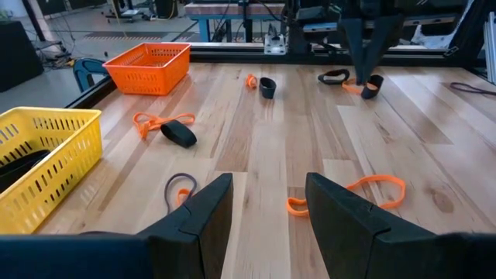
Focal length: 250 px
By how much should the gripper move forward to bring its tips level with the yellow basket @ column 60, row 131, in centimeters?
It's 19.1 cm.
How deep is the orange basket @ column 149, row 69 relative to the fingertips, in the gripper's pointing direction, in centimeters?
33.9 cm forward.
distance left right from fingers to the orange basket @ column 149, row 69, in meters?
Just about 0.180 m to the left.
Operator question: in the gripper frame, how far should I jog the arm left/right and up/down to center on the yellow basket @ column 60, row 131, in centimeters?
Go 24.0 cm to the left and 3.6 cm down.
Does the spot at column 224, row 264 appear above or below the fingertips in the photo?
The spot at column 224, row 264 appears below the fingertips in the photo.
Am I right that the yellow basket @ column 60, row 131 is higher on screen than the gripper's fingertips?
Yes.
